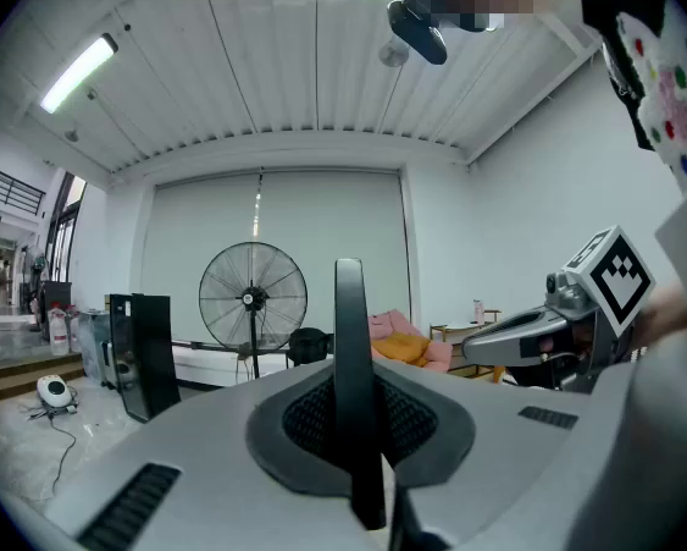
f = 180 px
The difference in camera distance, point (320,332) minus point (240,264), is 0.67 m.
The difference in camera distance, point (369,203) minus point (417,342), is 0.70 m.
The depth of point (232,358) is 1.70 m.
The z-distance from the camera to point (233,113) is 1.43 m.
